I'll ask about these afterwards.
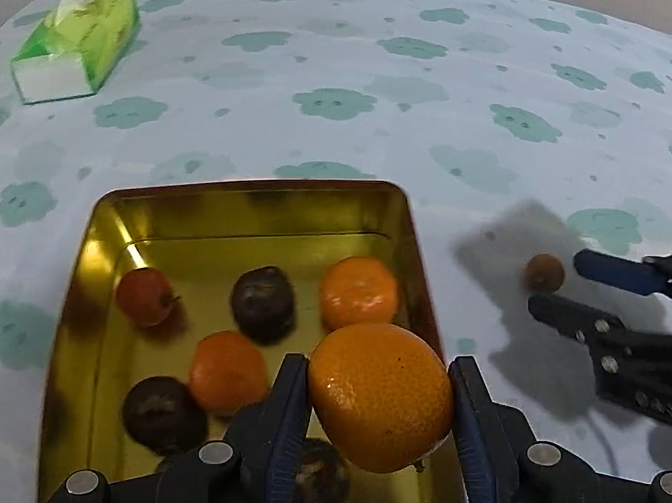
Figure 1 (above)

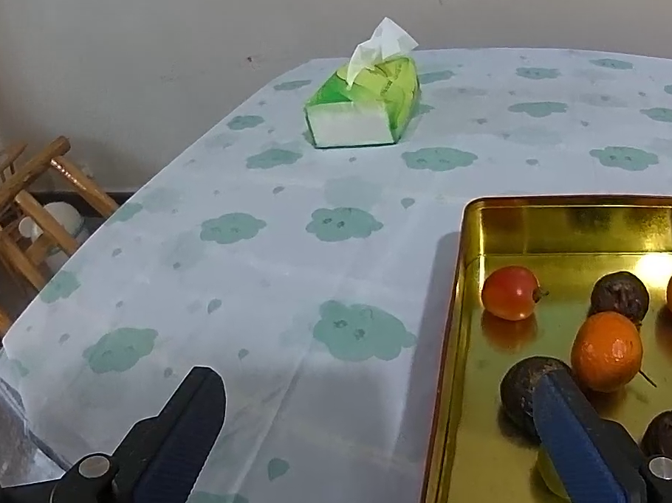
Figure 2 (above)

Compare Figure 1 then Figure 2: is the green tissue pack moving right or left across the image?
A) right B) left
A
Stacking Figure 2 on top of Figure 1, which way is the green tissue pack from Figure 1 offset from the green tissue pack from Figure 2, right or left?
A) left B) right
A
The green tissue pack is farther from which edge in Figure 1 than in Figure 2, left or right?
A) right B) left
A
